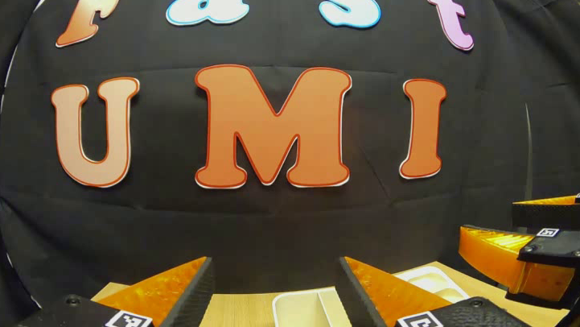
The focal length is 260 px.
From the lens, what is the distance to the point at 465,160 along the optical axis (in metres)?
0.689

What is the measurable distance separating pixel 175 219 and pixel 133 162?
192 millimetres

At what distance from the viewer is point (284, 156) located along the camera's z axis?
0.587 m

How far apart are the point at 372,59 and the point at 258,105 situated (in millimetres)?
334

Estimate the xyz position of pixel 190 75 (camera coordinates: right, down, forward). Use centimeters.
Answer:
(-23.4, -23.3, 53.9)

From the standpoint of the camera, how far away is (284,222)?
0.627 m

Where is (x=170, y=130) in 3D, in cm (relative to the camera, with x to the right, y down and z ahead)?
(-28.0, -8.3, 55.1)

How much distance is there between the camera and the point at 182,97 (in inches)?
21.41

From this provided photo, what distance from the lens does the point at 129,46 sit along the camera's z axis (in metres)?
0.506

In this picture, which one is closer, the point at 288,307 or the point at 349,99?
the point at 288,307

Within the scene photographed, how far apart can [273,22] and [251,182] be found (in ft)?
1.486

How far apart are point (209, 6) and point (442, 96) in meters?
0.708

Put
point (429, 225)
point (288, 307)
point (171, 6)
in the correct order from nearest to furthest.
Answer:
point (288, 307)
point (171, 6)
point (429, 225)

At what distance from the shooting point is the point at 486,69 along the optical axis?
66.8 centimetres

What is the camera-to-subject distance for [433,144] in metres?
0.652

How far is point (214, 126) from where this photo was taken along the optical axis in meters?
0.555

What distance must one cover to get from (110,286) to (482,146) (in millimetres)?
1320

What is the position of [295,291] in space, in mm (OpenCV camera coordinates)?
(22, 428, 669)

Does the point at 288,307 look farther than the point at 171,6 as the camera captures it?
No

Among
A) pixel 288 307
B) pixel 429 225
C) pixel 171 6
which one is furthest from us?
pixel 429 225

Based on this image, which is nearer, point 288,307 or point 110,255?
point 288,307

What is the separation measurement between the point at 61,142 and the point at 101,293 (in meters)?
0.531

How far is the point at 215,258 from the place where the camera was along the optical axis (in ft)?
2.024
